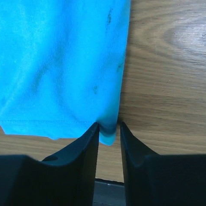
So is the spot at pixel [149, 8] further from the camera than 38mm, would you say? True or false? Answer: true
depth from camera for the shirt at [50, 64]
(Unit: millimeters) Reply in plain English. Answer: The camera depth at the shirt at [50, 64] is 121mm.
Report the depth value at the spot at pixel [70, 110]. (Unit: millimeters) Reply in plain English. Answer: The distance between the camera and the spot at pixel [70, 110] comes out to 146mm.
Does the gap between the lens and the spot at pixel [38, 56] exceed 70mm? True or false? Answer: true
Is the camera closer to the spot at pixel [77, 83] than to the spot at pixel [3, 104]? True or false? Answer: true
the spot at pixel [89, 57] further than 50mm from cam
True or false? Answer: true
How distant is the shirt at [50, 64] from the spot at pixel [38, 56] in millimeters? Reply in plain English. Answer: In the real scene, the spot at pixel [38, 56] and the shirt at [50, 64] are separated by 9mm, point to point.
